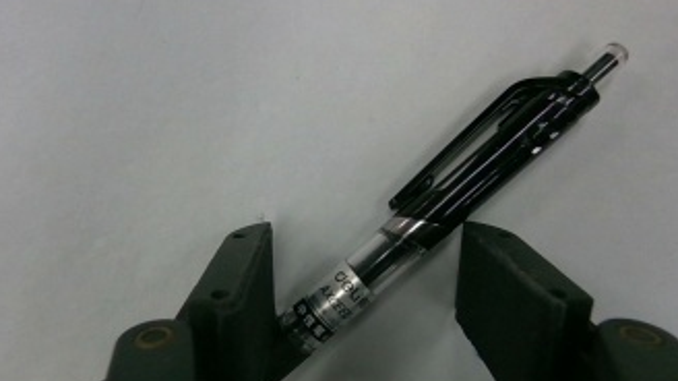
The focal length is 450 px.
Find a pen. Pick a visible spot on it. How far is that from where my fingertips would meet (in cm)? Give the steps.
Where the fingertips would meet: at (371, 251), depth ≈ 11.2 cm
Pen: at (538, 106), depth ≈ 9.8 cm
Forward = object depth - fingertip depth = 9.8 - 11.2 = -1.4 cm
Right of the fingertips ≈ 3.5 cm
Down from the fingertips ≈ -3.3 cm
Total distance = √(forward² + right² + down²) = √((-1.4)² + 3.5² + (-3.3)²) = 5.0 cm
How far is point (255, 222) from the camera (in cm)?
10.8
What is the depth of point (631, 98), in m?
0.103
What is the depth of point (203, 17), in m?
0.106
